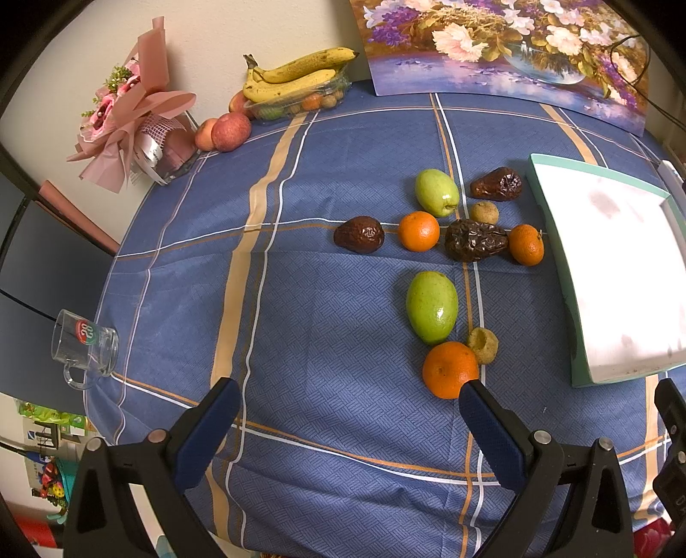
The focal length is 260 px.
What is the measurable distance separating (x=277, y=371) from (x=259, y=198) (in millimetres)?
209

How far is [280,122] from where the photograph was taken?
0.378m

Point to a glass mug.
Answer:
(84, 348)

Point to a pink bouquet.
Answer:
(132, 112)

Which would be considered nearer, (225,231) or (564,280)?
(564,280)

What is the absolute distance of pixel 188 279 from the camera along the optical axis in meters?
0.284

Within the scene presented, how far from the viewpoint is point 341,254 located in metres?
0.236

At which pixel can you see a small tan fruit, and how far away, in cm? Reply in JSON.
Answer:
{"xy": [483, 345], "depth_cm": 16.0}

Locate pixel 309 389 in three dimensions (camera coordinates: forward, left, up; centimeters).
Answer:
(20.0, 3.0, -6.9)

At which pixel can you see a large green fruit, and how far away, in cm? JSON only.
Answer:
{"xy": [432, 307], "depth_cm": 16.9}

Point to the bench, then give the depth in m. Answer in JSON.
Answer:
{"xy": [325, 300], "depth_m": 0.224}

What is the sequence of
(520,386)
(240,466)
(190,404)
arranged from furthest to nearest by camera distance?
(190,404) > (240,466) > (520,386)

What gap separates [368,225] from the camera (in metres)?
0.210

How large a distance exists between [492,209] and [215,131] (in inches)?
17.32

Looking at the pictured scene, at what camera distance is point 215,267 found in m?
0.275

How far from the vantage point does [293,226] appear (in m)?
0.264

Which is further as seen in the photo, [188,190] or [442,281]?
[188,190]

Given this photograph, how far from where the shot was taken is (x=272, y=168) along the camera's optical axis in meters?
0.317

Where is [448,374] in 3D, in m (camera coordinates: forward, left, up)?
(0.150, -0.063, -0.045)

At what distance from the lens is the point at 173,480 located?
4.5cm

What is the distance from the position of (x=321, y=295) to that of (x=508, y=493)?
0.224m

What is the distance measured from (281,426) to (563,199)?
0.353 meters
